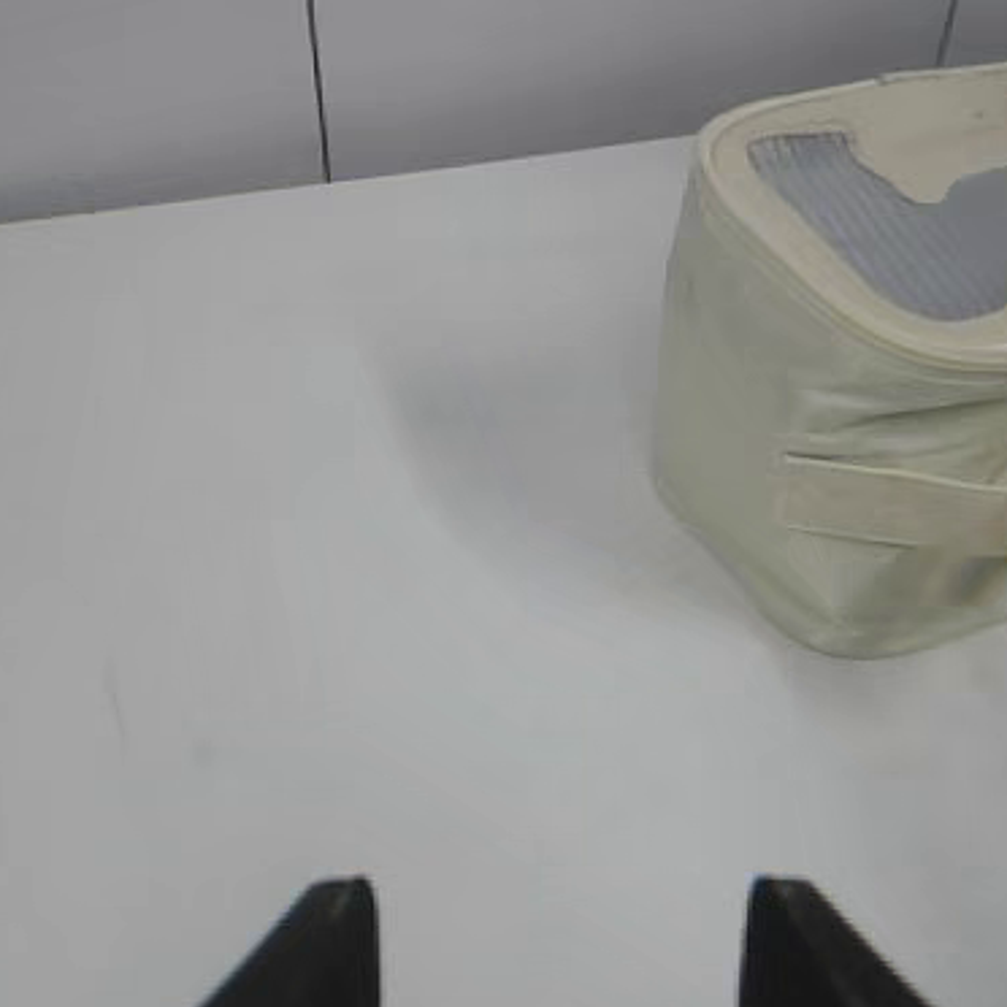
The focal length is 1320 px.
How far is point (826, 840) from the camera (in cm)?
39.1
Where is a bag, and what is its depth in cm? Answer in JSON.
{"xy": [854, 464], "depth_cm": 36.8}
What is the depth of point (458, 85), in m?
0.655
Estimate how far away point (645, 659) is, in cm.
43.6
